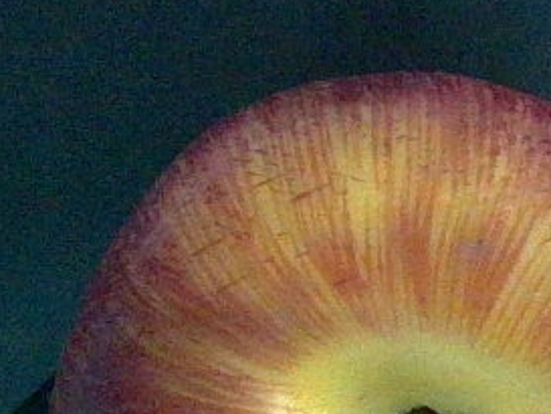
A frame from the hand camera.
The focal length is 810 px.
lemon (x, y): lemon not found
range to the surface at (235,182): 71 millimeters
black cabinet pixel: black cabinet not visible
